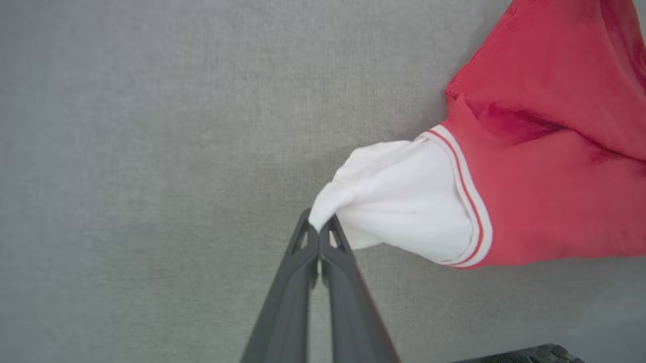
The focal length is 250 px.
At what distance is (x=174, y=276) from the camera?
6.95 inches

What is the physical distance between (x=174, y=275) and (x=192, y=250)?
21mm

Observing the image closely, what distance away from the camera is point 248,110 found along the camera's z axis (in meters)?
0.199

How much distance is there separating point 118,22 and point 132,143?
0.384 ft

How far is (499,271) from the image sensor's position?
207 millimetres

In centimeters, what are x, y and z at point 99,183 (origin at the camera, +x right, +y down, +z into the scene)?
(-16.6, 0.8, 17.9)

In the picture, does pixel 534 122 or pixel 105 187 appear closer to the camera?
pixel 105 187

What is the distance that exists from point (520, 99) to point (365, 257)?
0.628 feet

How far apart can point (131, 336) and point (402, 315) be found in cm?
20.3

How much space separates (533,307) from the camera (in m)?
0.209

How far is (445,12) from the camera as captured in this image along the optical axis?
0.798 feet

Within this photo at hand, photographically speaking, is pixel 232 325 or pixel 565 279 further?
pixel 565 279

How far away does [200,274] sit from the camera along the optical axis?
0.586 ft

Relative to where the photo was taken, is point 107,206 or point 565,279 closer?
point 107,206

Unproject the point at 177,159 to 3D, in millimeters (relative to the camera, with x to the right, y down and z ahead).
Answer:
(-109, -10, 187)

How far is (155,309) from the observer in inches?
6.81

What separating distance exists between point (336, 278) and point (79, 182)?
0.217 meters

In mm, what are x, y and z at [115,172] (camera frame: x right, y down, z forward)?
(-154, 0, 182)

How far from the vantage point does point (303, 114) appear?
0.202 m

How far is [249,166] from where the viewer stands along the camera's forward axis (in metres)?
0.191

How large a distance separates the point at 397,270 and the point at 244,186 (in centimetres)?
13.8
